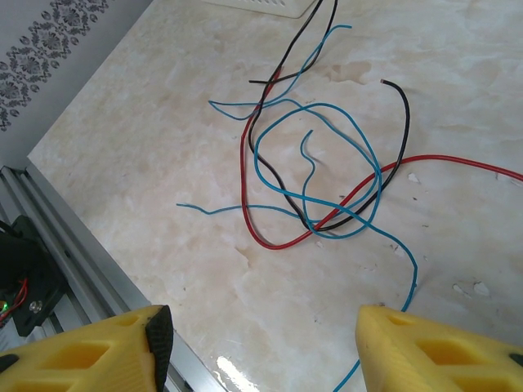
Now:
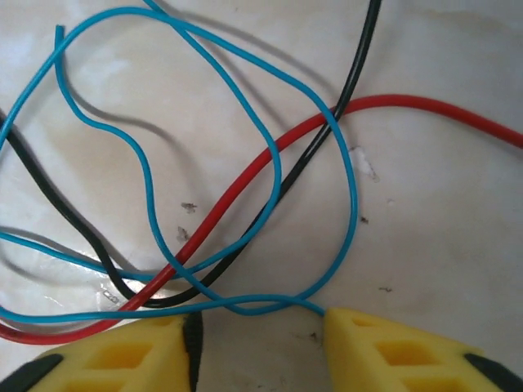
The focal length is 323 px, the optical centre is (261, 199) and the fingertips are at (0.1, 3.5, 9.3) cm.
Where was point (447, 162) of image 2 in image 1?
[453, 176]
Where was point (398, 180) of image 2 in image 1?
[430, 183]
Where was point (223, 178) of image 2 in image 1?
[354, 184]
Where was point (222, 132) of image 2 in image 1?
[357, 170]
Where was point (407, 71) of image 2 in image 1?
[433, 146]
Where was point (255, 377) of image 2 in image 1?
[362, 264]
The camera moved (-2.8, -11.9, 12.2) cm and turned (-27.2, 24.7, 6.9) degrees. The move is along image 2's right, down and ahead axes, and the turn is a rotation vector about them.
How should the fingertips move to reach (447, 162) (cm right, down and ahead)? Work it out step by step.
Same point in image 1: (453, 176)
Lens distortion: small
Without the rotation = (453, 176) rotated by (27.2, -24.7, -6.9) degrees = (296, 2)
Disparity in y = 2 - 162 = -160 px
Pixels from centre = 2 - 199 = -197 px
Depth = (focal length * move down - pixels from centre * move ahead) / disparity = (323 * (-11.9) - (-197) * 12.2) / (-160) = (-3843.7 - (-2403.4)) / (-160) = -1440.3 / (-160) = 9.0 cm
Right of the camera = (x - centre x) * depth / focal length = (447 - 261) * 9.0 / 323 = 5.2 cm
Down from the camera = (y - centre y) * depth / focal length = (162 - 199) * 9.0 / 323 = -1.0 cm
Offset = (right, down, depth) - fingertips = (5.2, -1.0, 9.0) - (0.1, 3.5, 9.3) = (5.1, -4.5, -0.3) cm
Between the fingers? no
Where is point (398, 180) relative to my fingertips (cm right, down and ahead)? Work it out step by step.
Same point in image 1: (430, 183)
Lens distortion: small
Without the rotation = (430, 183) rotated by (27.2, -24.7, -6.9) degrees = (275, 10)
Disparity in y = 10 - 180 = -170 px
Pixels from centre = 10 - 199 = -189 px
Depth = (focal length * move down - pixels from centre * move ahead) / disparity = (323 * (-11.9) - (-189) * 12.2) / (-170) = (-3843.7 - (-2305.8)) / (-170) = -1537.9 / (-170) = 9.0 cm
Right of the camera = (x - centre x) * depth / focal length = (398 - 261) * 9.0 / 323 = 3.8 cm
Down from the camera = (y - centre y) * depth / focal length = (180 - 199) * 9.0 / 323 = -0.5 cm
Offset = (right, down, depth) - fingertips = (3.8, -0.5, 9.0) - (0.1, 3.5, 9.3) = (3.7, -4.0, -0.3) cm
Between the fingers? no
